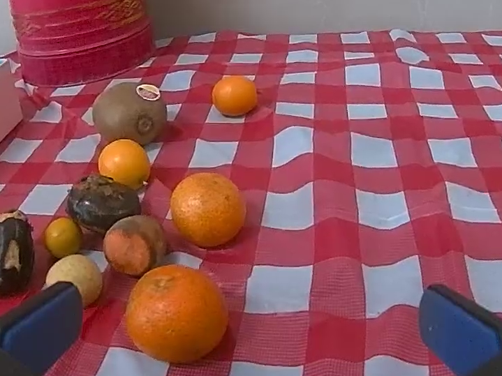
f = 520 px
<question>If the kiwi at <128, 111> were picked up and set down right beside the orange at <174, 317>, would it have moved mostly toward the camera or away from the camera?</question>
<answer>Toward the camera.</answer>
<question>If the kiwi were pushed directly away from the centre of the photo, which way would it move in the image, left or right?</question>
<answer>Left.</answer>
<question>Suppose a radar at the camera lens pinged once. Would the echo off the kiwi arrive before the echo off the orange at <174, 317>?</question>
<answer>No.</answer>
